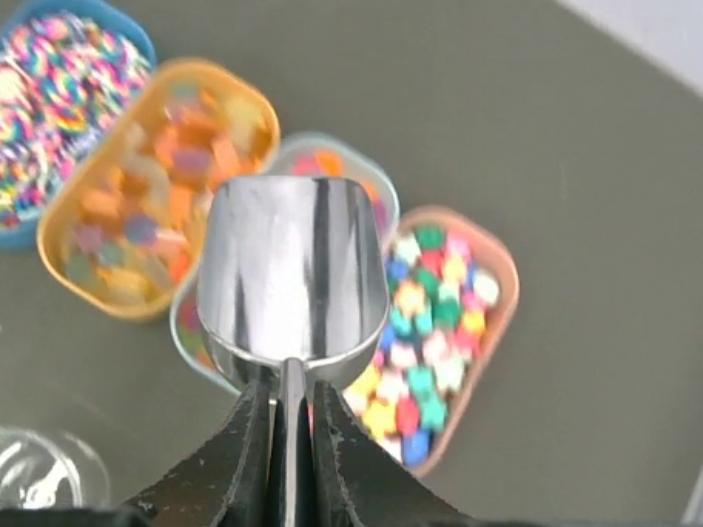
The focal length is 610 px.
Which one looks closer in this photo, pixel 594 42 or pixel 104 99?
pixel 104 99

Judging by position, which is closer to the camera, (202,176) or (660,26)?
(202,176)

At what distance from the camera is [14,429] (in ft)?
1.245

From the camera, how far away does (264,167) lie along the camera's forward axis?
428 mm

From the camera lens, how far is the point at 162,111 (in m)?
0.448

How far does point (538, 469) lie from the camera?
0.452 metres

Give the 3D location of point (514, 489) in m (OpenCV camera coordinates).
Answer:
(0.120, 0.168, 0.444)

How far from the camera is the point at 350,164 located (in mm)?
452

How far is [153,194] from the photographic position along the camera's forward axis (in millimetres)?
430

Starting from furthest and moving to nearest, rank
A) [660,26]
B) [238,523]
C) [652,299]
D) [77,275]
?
[660,26] > [652,299] > [77,275] > [238,523]

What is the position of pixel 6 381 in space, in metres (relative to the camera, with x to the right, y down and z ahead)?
(-0.233, 0.079, 0.387)

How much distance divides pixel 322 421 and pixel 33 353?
1.172ft

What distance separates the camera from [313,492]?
0.107 meters

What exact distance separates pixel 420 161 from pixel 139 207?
0.225 meters

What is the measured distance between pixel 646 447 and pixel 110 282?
425 millimetres

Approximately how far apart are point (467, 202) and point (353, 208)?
0.346m

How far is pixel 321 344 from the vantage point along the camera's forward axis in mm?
157

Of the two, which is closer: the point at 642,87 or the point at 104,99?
the point at 104,99

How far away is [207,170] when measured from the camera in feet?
1.449

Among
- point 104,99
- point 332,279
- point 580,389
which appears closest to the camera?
point 332,279

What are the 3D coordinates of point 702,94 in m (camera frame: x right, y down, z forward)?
(0.324, -0.155, 0.592)

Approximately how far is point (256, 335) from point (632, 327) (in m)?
0.433

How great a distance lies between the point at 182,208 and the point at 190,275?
61 millimetres
